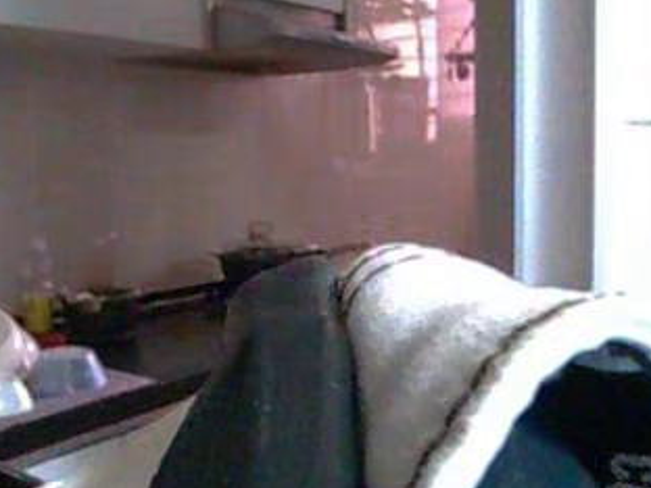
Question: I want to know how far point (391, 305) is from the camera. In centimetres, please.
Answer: 7.8

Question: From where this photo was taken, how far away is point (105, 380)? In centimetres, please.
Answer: 130.5

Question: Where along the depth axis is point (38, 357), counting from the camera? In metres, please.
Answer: 1.274

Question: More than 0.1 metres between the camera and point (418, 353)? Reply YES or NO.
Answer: NO

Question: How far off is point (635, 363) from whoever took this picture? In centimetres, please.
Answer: 6.8

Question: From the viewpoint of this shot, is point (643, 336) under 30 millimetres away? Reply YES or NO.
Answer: NO

